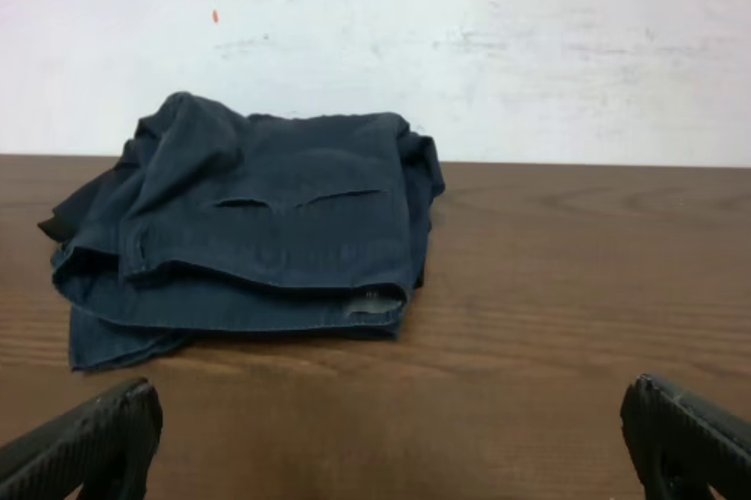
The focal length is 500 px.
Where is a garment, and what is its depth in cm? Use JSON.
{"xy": [247, 231], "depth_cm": 30.7}
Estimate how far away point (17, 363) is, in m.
0.320
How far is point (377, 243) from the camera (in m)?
0.313
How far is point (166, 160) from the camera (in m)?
0.352
